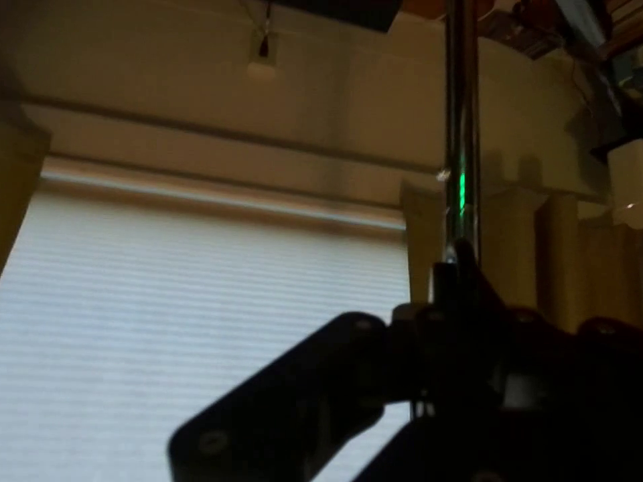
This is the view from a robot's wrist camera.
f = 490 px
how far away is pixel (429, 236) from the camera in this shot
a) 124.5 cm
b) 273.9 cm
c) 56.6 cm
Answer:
a
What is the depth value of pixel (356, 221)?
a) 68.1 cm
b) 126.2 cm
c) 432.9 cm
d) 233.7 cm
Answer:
b
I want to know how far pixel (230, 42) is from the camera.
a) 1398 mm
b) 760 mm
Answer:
a
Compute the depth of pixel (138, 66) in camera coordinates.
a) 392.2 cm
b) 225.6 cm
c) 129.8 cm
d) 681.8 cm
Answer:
c
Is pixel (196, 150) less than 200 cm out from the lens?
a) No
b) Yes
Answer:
b
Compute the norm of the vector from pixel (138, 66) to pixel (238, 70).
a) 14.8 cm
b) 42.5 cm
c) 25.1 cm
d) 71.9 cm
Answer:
c
